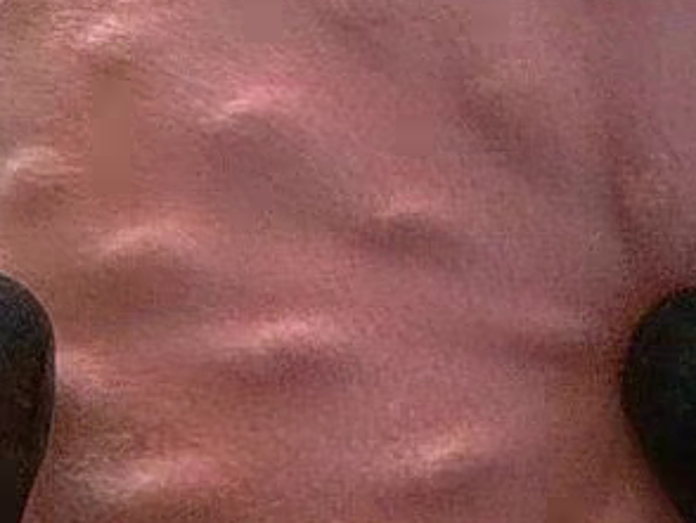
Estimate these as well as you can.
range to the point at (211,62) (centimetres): 10
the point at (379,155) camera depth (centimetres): 10
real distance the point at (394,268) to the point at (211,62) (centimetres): 3
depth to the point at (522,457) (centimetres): 10
